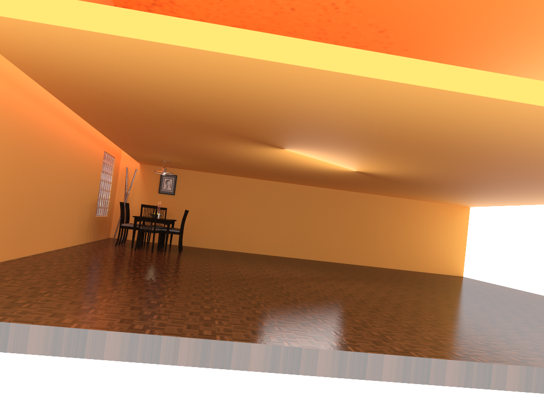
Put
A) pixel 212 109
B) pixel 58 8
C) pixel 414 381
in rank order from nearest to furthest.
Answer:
pixel 58 8, pixel 414 381, pixel 212 109

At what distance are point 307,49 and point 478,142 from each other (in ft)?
7.62

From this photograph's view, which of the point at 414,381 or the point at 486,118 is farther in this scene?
the point at 486,118

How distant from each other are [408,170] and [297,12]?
3196mm

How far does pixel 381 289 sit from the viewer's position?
652 centimetres

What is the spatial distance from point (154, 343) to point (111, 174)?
25.0ft

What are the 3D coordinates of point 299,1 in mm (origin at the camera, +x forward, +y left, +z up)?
(7306, -424, 3135)

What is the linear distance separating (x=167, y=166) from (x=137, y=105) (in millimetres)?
5771

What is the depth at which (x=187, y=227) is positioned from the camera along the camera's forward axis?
35.0 ft

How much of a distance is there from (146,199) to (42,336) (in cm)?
807

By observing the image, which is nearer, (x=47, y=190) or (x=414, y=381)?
(x=414, y=381)

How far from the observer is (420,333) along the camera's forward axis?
12.2 ft

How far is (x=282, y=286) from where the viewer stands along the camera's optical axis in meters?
5.66

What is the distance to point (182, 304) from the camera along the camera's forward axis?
3.76 meters

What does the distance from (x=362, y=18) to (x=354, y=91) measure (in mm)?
4915

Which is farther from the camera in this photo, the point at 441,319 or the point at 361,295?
the point at 361,295

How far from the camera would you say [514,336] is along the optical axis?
13.6ft

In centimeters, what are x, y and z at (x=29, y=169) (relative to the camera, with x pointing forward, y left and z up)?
(533, 275, 39)

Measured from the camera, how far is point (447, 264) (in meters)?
11.5

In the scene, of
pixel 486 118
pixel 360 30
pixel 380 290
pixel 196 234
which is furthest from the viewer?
pixel 196 234

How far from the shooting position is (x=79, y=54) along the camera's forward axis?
10.5 ft

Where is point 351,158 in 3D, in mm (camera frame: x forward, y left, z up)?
(6269, -1064, 604)

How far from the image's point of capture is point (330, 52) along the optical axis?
294cm
